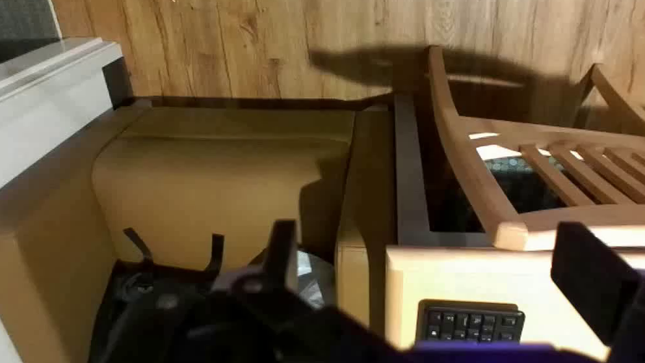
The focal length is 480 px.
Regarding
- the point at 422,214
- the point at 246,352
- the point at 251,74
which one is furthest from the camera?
the point at 251,74

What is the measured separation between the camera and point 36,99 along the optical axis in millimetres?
1059

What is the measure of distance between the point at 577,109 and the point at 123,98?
1.290 metres

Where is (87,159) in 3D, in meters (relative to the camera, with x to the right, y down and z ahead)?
(-0.517, -0.049, 1.064)

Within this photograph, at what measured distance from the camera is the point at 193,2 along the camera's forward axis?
50.95 inches

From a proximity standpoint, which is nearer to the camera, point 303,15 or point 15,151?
point 15,151

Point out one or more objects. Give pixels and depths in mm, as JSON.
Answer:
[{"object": "top rail", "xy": [629, 215], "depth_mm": 516}]

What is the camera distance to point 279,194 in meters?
0.992

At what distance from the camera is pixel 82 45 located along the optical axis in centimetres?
131.7

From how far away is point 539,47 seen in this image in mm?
1255

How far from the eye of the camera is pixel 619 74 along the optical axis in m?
1.270

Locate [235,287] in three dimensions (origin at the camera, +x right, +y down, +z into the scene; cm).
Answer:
(-2.1, 2.5, 11.4)

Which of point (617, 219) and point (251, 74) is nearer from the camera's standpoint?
point (617, 219)

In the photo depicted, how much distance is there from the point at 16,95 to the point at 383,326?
2.854 feet

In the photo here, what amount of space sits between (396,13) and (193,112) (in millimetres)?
604

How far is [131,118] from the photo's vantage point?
1.282 metres

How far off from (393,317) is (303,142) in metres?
0.510

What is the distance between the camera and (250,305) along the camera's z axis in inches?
4.24
